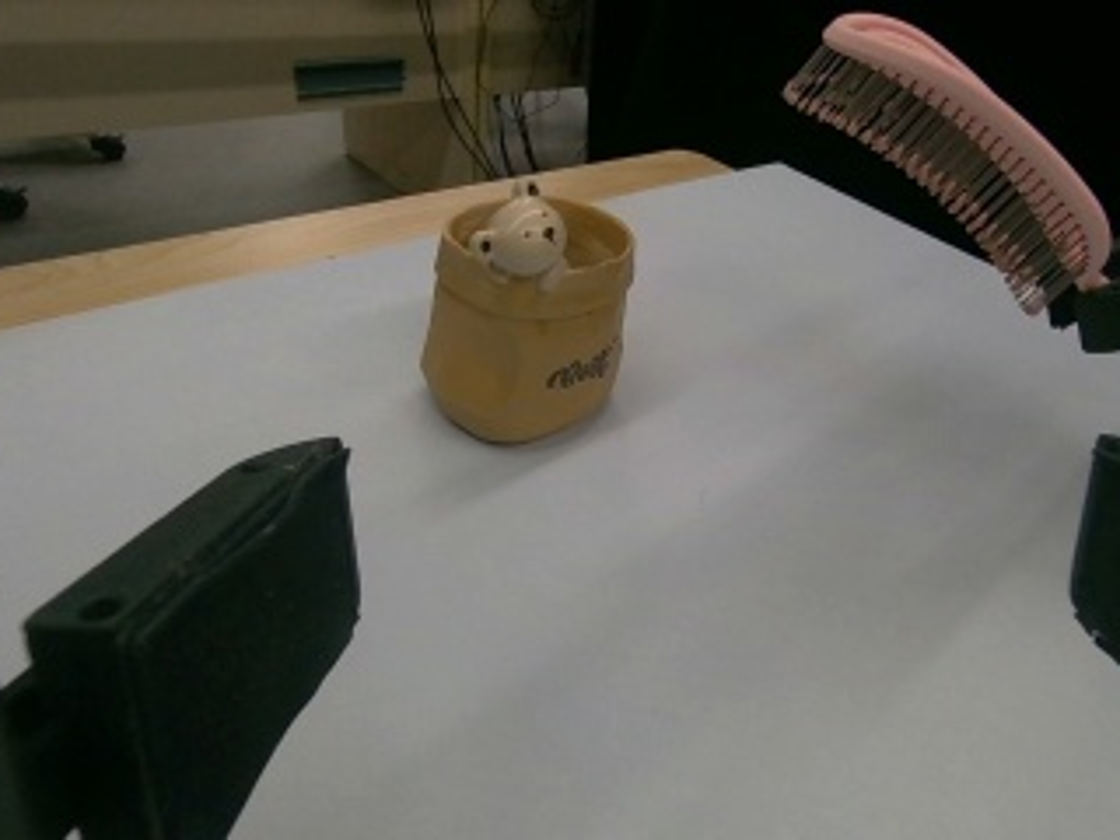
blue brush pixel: Blue brush not found
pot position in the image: (530, 344)
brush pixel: (943, 141)
